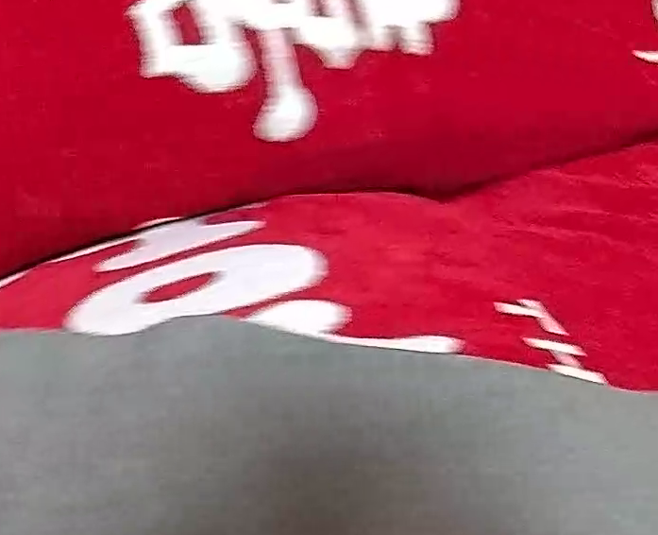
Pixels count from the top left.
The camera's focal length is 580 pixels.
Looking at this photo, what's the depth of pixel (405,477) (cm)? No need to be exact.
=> Approximately 19 centimeters.
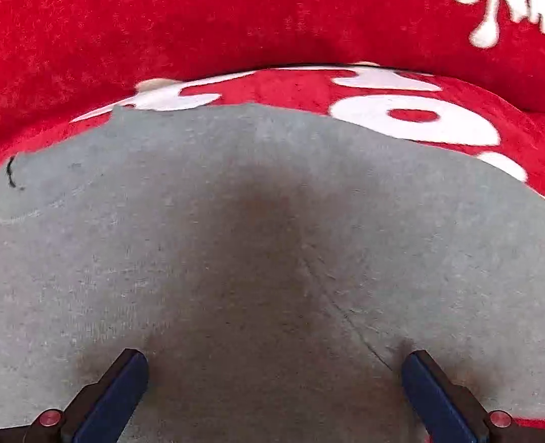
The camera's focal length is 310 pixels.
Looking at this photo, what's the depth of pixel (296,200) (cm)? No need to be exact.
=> Approximately 15 centimeters.
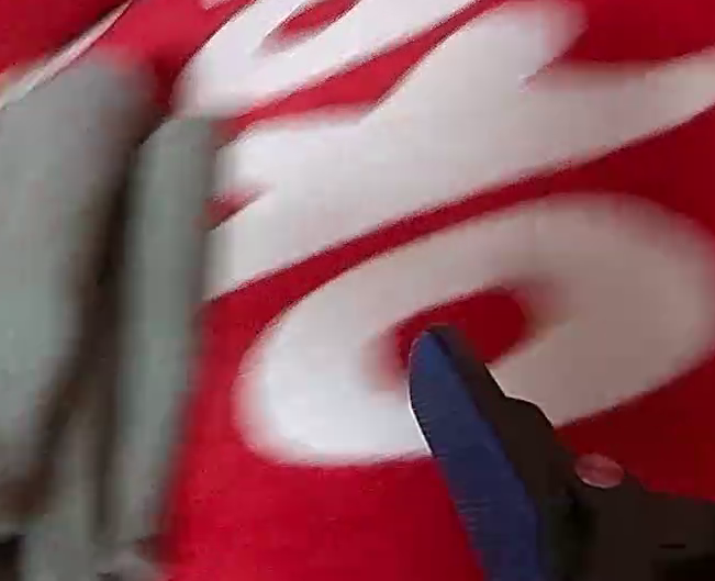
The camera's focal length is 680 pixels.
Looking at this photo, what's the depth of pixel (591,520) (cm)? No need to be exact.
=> Approximately 8 centimeters.
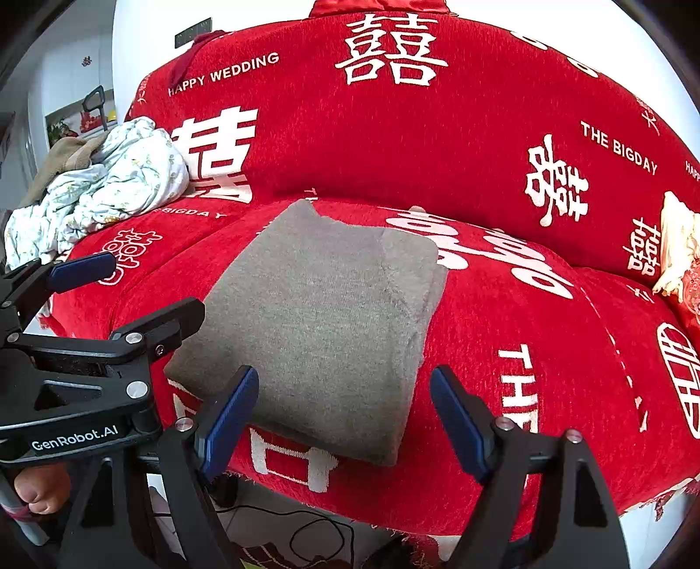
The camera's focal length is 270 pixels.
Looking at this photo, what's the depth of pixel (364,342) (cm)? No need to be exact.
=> Approximately 20 centimeters.
